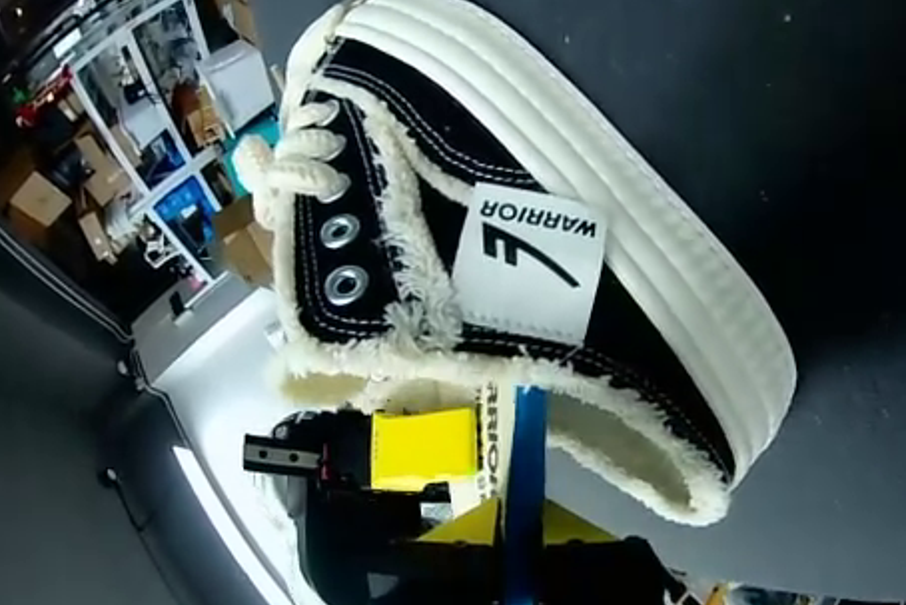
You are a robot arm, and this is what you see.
From the lens, the shoe near (418, 112) is about 108 millimetres away.
Edge to edge, the white label near (529, 256) spans 32 millimetres.
The scene depth at the white label near (529, 256) is 92 millimetres.
